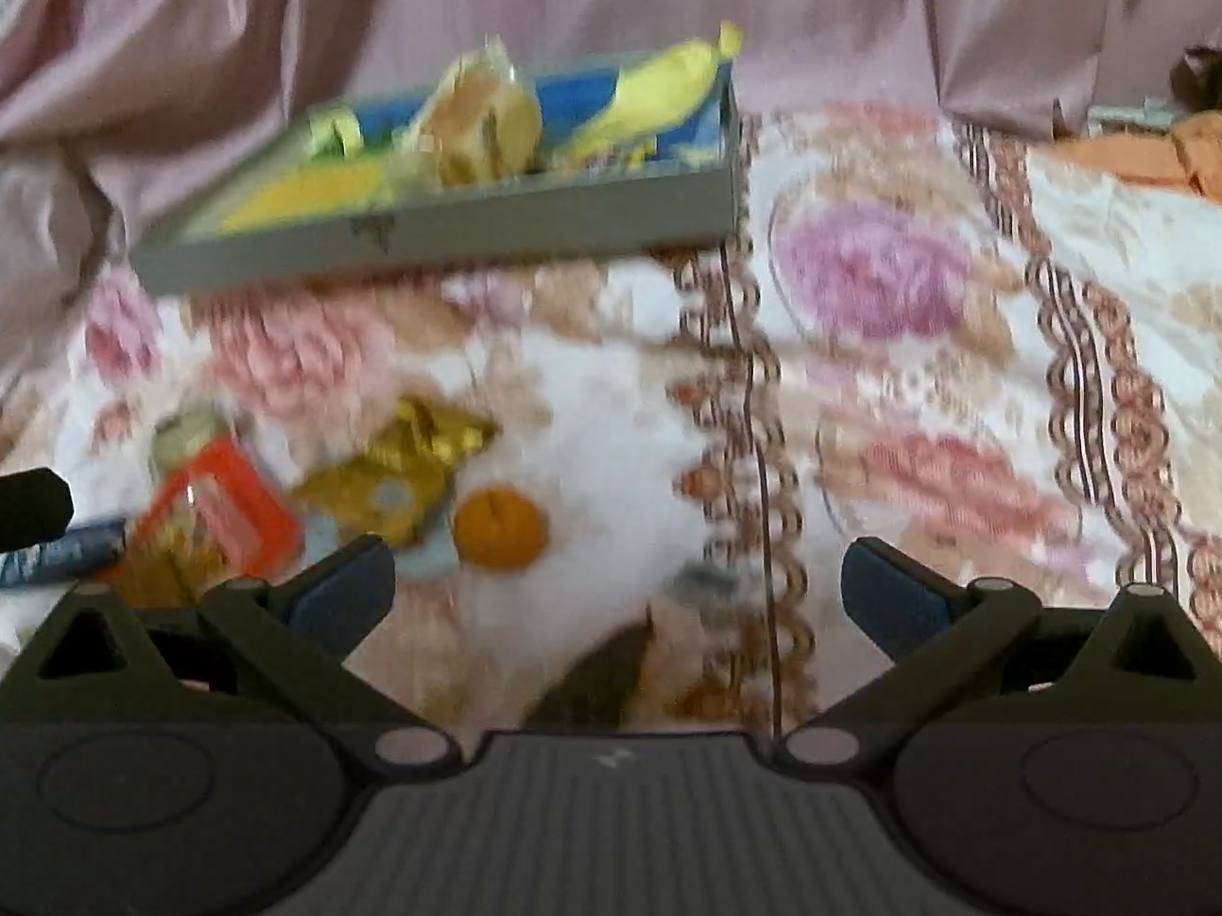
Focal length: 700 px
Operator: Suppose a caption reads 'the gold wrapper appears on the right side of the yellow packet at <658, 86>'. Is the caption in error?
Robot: yes
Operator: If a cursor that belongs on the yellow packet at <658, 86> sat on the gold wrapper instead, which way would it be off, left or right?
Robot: left
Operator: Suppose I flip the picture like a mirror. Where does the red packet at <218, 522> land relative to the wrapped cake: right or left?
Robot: right
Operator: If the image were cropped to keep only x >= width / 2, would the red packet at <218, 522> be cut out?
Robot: yes
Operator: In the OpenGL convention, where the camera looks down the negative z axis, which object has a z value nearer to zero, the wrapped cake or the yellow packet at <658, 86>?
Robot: the wrapped cake
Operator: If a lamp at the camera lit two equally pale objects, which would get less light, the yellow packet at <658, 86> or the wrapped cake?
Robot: the yellow packet
